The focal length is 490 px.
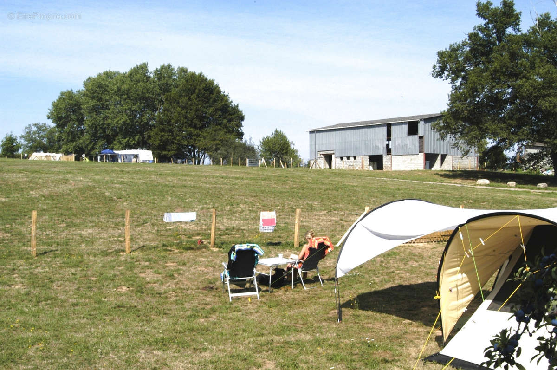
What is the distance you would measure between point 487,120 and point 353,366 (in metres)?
36.0

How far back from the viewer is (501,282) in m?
7.52

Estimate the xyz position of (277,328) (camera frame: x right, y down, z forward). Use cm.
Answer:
(-1, 249, 846)

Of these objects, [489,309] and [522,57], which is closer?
[489,309]

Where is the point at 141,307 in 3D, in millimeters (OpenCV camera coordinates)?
(-2727, 2427, 9711)

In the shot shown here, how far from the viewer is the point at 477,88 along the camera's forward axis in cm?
3847

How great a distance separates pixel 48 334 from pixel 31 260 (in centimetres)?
575

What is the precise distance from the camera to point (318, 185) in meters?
29.5

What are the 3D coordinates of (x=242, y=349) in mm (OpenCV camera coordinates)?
(-545, 2491, 7406)

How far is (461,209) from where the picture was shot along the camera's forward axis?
9109 millimetres

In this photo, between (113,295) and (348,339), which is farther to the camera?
(113,295)

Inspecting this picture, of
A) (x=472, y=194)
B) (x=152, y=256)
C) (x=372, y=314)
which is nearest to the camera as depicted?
(x=372, y=314)

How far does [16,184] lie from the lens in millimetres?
23859

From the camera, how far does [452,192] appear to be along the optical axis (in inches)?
1171

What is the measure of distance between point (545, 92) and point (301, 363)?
3485cm

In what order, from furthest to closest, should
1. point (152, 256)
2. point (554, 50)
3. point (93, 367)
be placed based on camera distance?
point (554, 50) > point (152, 256) > point (93, 367)

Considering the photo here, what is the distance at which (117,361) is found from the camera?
679 centimetres

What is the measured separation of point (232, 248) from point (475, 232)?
512 cm

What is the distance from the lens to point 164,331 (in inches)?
324

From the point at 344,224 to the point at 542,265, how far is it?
1677cm

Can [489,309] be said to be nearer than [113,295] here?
Yes

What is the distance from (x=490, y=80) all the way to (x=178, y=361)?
37.2 meters

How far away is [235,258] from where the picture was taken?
34.9 feet
